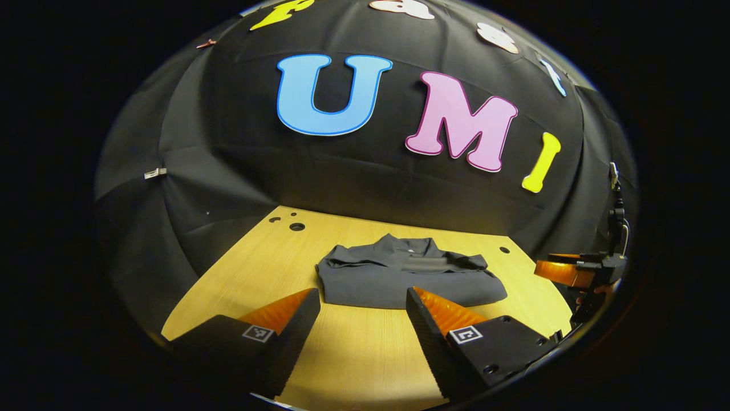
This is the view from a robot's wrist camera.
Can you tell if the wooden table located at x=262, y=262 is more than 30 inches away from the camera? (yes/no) no
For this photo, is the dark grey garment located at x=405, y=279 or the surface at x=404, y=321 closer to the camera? the surface at x=404, y=321
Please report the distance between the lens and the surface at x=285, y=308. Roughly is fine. 4 inches
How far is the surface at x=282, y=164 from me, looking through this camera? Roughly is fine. 22 inches
